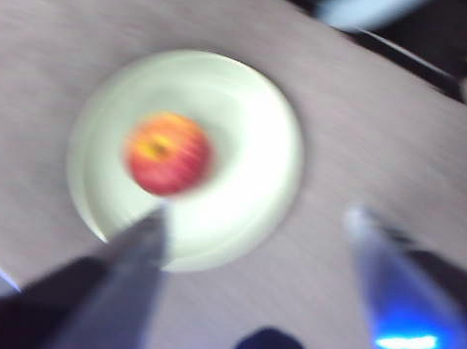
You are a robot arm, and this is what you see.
Query: Do you know how wide the apple at (168, 153) is? A rough figure will do.
Result: around 3 inches
Query: How far away does the apple at (168, 153) sit from the point where this was shot? A rough figure will do.
Result: around 14 inches
